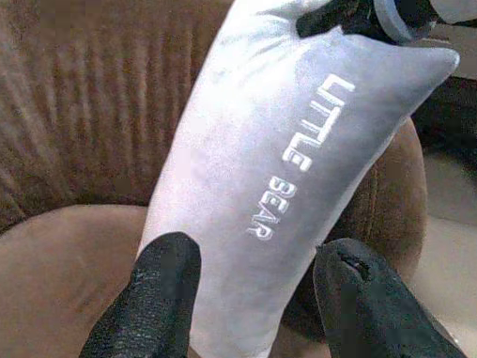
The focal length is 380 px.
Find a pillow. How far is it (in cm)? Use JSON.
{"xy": [290, 116], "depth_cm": 35.0}
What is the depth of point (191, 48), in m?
0.62
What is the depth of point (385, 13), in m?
0.30
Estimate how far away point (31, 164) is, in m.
0.67
